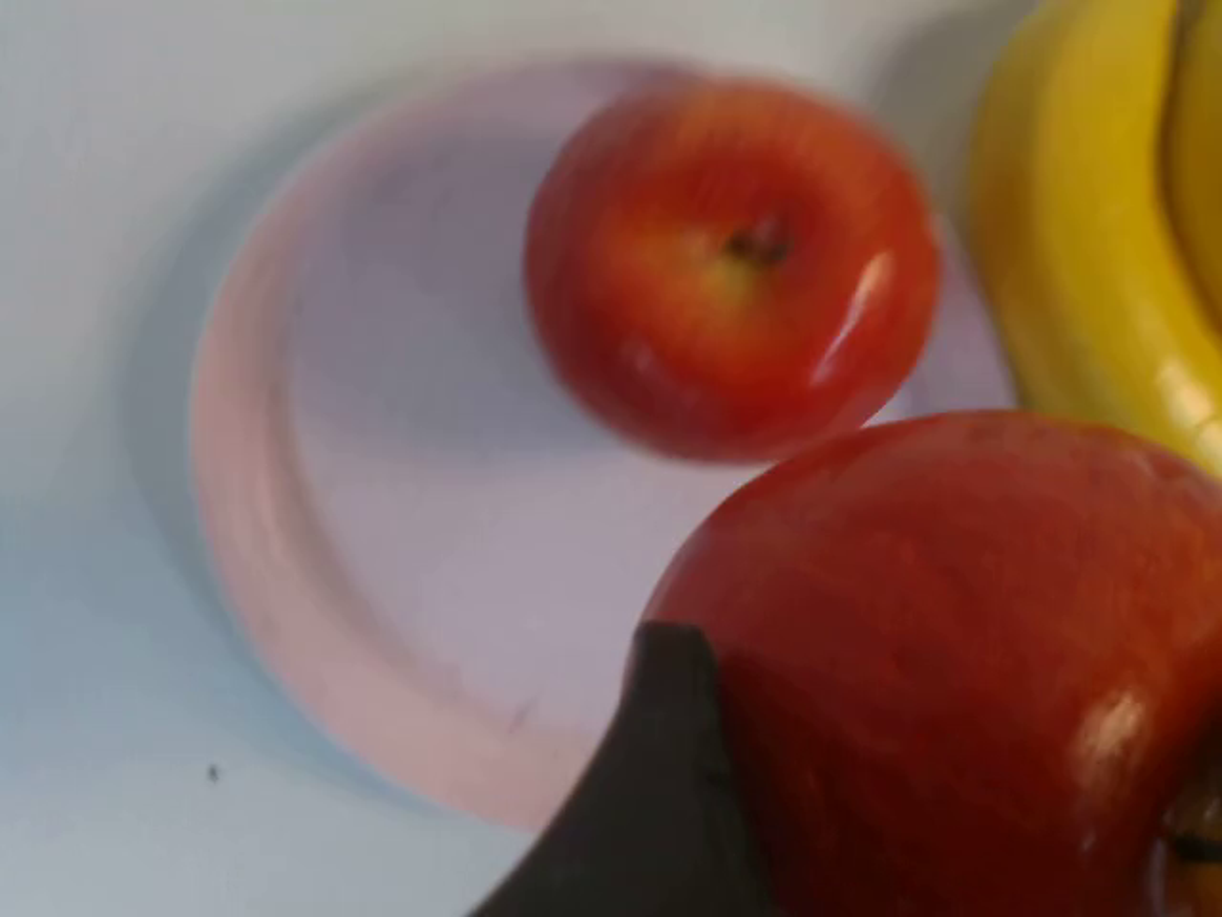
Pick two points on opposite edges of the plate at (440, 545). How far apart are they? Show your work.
Real span ≈ 17.9 cm
Edge pixels: (413, 101), (531, 825)
Span in pixels = √((531 - 413)² + (825 - 101)²) = 734 px
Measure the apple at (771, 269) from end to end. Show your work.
Real span ≈ 7.8 cm
Edge pixels: (526, 269), (938, 269)
Span in pixels = 938 - 526 = 412 px
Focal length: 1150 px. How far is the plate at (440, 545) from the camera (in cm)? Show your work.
Distance = focal length · real span / span in pixels = 1150 · 17.9 / 734 = 28.0 cm
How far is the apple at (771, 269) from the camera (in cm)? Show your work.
Distance = focal length · real span / span in pixels = 1150 · 7.8 / 412 = 21.8 cm
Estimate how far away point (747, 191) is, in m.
0.208
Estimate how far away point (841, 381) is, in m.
0.211
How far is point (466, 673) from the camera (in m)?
0.293
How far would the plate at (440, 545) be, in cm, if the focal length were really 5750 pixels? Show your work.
Distance = focal length · real span / span in pixels = 5750 · 17.9 / 734 = 140.2 cm
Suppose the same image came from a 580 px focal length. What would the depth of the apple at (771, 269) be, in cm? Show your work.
Distance = focal length · real span / span in pixels = 580 · 7.8 / 412 = 11.0 cm
